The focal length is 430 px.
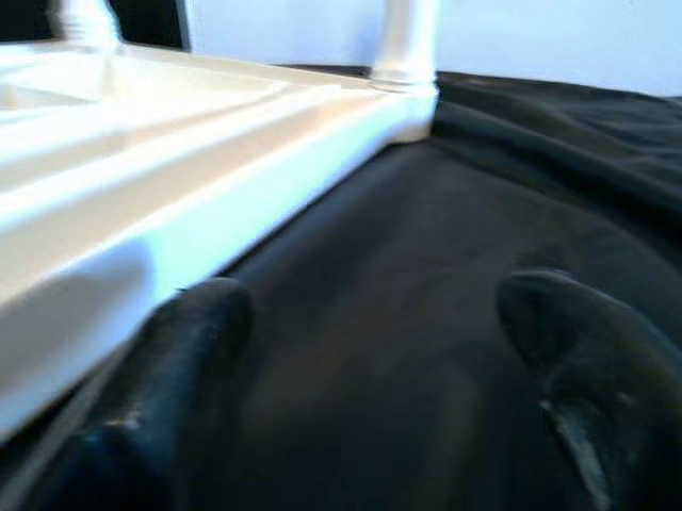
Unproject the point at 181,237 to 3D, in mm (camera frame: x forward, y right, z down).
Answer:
(122, -45, -4)

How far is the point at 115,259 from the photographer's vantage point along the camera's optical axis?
104 millimetres

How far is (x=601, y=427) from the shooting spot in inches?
2.62

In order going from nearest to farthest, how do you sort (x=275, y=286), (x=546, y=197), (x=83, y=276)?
(x=83, y=276) < (x=275, y=286) < (x=546, y=197)

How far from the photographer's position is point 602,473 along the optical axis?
2.60 inches

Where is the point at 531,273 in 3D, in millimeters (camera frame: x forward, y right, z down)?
(97, 43, 5)

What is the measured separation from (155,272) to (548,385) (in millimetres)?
96

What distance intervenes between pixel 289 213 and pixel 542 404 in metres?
0.133

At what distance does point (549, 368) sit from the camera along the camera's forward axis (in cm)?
7.9

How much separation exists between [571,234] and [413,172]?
0.319 ft

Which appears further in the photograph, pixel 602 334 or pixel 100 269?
pixel 100 269

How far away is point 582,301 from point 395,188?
16.7 centimetres

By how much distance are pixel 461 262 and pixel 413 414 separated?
8.3cm

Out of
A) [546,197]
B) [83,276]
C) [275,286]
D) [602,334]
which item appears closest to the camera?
[602,334]

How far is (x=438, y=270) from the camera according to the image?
0.168 metres

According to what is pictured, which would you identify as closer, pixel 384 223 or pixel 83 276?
pixel 83 276

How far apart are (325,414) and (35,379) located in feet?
0.213

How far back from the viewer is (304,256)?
173 millimetres

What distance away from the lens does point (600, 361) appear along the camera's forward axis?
68 mm

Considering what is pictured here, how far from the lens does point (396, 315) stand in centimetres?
14.2

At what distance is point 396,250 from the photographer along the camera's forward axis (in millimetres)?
181

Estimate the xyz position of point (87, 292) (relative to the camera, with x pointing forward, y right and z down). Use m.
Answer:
(0.101, -0.059, 0.010)

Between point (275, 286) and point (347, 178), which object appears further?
point (347, 178)
